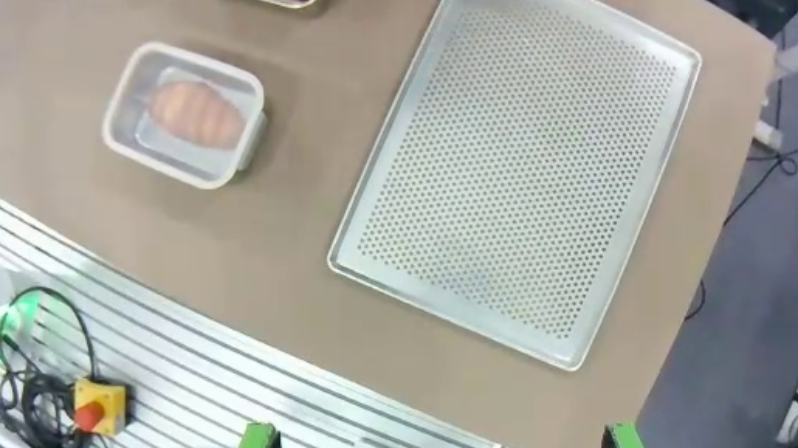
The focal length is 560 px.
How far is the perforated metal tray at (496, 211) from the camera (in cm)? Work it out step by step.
Physical size ≈ 30.8 cm
Edge pixels: (394, 104), (645, 213)
Size in the image = √((645 − 394)² + (213 − 104)²) = 274 px
Depth = focal length × physical size / size in the image = 560 × 30.8 / 274 = 62.9 cm
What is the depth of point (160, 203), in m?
0.625
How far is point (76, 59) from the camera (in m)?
0.616
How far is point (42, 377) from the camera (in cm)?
76.8
